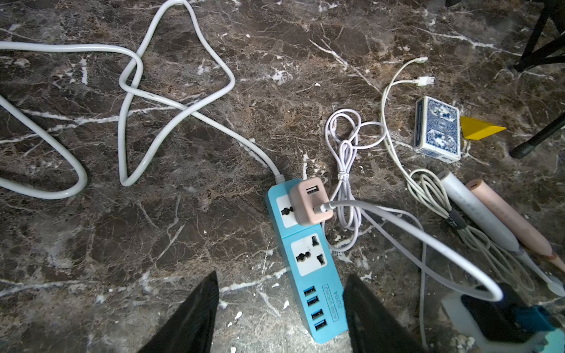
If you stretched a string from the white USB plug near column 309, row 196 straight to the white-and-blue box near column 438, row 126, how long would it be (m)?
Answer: Measured in 3D, the distance from the white USB plug near column 309, row 196 to the white-and-blue box near column 438, row 126 is 0.273 meters.
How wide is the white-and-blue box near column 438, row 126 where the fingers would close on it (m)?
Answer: The white-and-blue box near column 438, row 126 measures 0.071 meters across.
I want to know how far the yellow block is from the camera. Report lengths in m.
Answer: The picture puts the yellow block at a depth of 0.324 meters.
